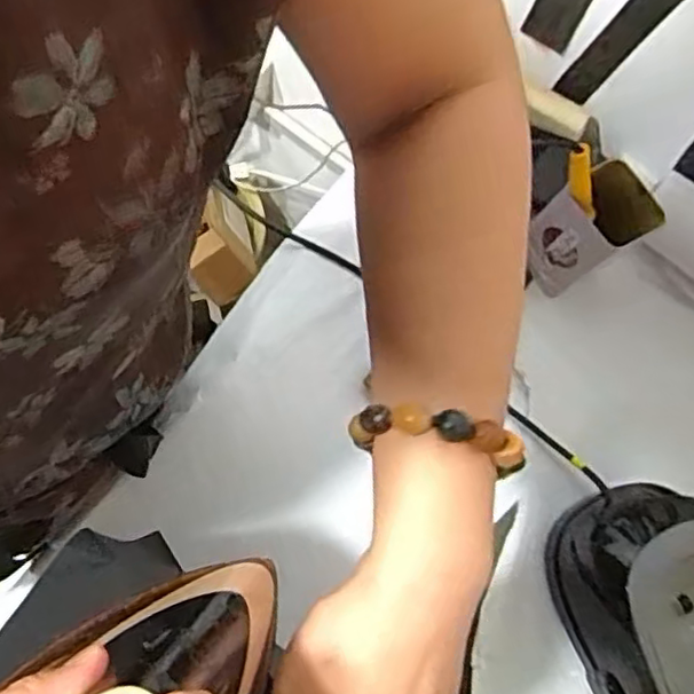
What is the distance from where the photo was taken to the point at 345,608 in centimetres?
30.2

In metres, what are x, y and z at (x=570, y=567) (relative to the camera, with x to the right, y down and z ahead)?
(0.188, 0.199, 0.682)

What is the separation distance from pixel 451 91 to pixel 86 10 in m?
0.168

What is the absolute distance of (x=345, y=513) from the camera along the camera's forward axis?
25.72 inches

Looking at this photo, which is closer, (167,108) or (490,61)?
(167,108)

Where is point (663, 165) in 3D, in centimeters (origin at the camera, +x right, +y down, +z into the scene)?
(28.3, -16.4, 78.8)

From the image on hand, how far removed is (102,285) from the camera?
0.830 feet

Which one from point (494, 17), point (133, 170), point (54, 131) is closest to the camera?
point (54, 131)

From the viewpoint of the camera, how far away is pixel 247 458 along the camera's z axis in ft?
2.233

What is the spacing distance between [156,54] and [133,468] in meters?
0.334

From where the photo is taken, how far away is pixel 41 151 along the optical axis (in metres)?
0.210

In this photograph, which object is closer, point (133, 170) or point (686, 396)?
point (133, 170)

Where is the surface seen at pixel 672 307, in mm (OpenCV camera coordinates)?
(304, -32, 805)

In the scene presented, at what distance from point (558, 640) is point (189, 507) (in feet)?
1.166

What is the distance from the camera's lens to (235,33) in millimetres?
272

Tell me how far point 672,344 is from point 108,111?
0.686 m

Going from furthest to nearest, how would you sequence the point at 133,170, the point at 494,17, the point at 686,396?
the point at 686,396 → the point at 494,17 → the point at 133,170

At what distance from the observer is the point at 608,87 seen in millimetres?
766

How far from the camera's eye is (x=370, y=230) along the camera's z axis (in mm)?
357

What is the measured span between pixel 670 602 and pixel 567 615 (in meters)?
0.090

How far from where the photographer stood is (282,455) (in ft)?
2.219

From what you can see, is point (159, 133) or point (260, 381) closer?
point (159, 133)

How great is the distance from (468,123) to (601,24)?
1.572ft
